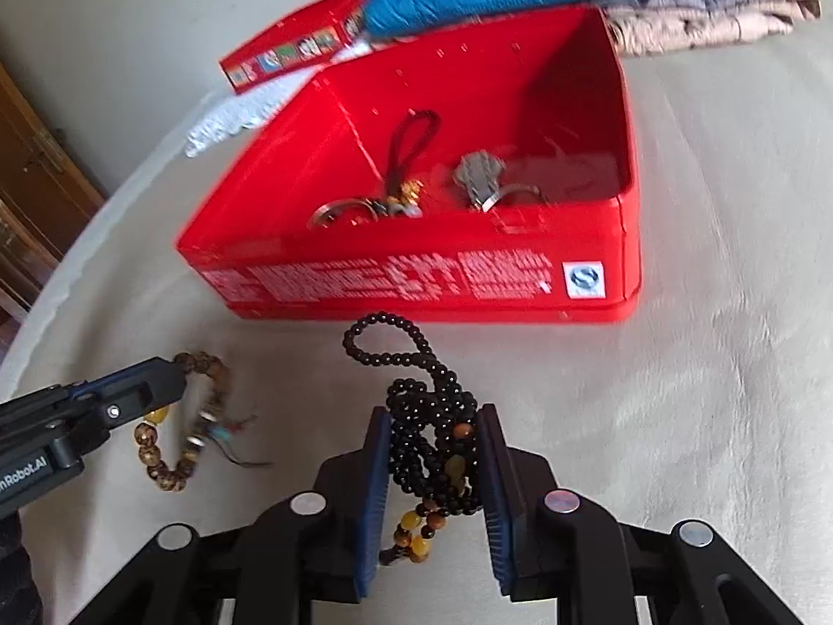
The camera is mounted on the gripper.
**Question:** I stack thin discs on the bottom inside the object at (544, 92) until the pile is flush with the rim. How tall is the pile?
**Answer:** 2.5 inches

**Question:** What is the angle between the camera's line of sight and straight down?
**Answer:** 43°

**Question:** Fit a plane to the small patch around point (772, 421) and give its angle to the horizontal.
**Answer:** 0°

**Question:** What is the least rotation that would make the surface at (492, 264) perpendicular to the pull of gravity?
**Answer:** 88°

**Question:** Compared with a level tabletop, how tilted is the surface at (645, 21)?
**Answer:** 19°

